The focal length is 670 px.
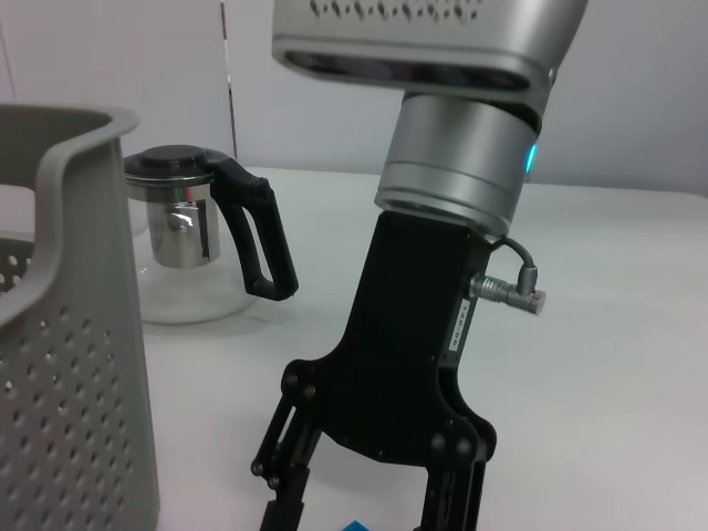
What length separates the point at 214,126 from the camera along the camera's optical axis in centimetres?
84.8

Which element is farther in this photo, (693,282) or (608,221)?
(608,221)

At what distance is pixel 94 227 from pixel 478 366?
28.9 centimetres

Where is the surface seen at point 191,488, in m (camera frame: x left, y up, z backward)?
(0.079, -0.112, -0.348)

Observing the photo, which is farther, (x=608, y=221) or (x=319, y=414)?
(x=608, y=221)

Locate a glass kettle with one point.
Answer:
(183,237)

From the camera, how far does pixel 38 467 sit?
21.9 cm

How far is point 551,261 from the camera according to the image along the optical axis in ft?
1.991

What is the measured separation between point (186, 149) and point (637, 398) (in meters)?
0.349

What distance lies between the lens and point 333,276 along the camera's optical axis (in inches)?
23.02

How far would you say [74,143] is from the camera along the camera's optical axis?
0.711 ft

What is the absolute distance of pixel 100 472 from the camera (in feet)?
0.839

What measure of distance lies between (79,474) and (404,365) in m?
0.123

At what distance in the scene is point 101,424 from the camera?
0.832ft

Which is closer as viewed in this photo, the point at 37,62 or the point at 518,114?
the point at 518,114

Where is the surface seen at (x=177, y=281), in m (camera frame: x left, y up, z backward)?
(0.129, -0.009, -0.515)

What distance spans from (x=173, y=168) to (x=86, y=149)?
25.5 centimetres

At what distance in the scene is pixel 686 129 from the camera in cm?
77.3
